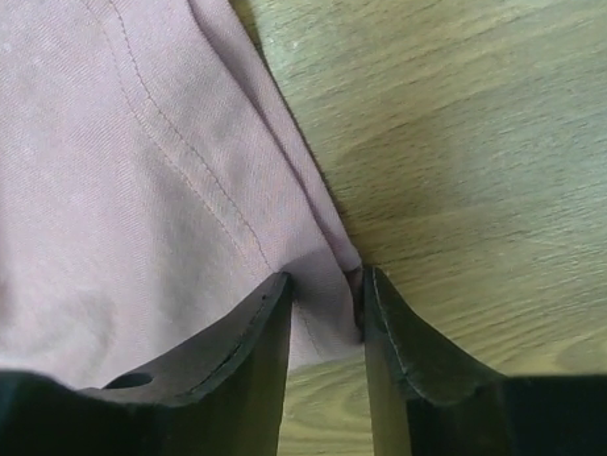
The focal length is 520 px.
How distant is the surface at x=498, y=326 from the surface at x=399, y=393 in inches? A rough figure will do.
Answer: 3 inches
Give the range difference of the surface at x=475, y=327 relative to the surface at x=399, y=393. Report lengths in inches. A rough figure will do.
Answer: 3 inches
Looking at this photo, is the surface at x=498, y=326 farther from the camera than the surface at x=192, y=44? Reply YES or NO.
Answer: YES
